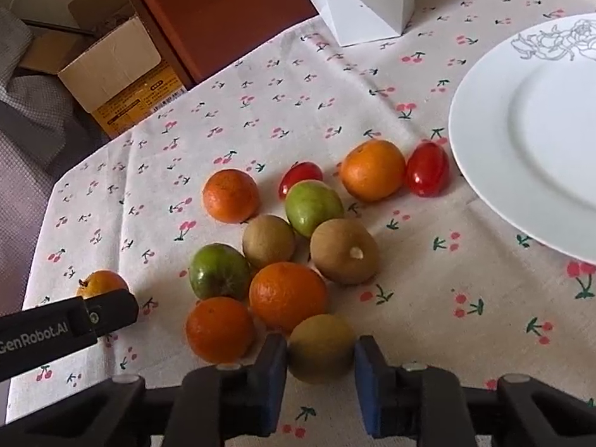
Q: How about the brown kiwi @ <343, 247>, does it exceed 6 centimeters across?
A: no
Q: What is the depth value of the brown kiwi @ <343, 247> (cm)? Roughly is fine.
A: about 20 centimeters
